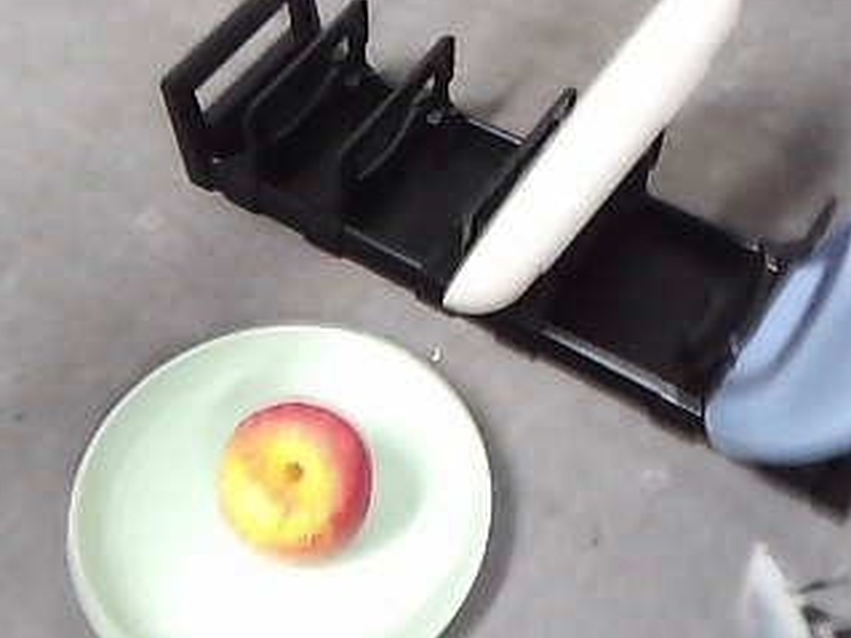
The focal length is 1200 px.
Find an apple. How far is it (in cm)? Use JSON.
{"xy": [297, 479], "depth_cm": 52.8}
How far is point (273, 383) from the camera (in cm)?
61.3
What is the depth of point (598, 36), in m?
0.731
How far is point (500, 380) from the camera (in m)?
0.612
